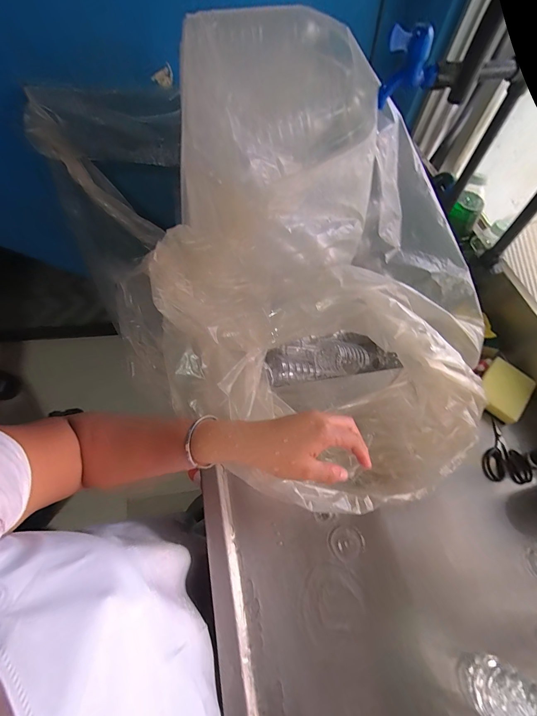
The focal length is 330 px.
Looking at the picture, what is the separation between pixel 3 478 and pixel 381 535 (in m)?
0.456

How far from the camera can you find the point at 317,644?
418 millimetres

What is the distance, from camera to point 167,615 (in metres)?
0.296

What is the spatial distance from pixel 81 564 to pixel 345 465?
36.3cm

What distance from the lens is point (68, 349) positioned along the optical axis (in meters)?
1.670

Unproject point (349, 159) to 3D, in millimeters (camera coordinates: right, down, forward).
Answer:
(102, -250, 412)

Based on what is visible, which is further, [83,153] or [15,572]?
[83,153]

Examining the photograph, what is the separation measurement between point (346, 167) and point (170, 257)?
272mm

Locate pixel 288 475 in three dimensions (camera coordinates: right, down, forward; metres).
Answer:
(0.020, 0.116, 0.322)

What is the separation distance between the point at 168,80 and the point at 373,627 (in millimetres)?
1209

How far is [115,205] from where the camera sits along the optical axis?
1014 millimetres

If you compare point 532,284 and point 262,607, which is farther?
point 532,284

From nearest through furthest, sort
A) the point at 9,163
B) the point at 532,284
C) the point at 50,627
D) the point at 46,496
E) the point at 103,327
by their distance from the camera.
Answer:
the point at 50,627
the point at 46,496
the point at 532,284
the point at 9,163
the point at 103,327

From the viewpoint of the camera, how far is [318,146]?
1.446ft

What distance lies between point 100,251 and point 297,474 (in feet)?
4.278

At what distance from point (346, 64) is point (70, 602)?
660 mm

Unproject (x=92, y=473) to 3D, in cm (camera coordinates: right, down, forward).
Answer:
(-18.7, 12.3, 34.7)

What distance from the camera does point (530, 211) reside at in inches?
18.87

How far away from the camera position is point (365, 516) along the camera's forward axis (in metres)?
0.482

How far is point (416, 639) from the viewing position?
426 mm

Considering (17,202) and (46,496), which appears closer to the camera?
(46,496)

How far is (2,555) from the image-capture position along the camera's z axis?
0.203 metres

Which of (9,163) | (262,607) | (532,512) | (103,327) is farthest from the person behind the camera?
(103,327)
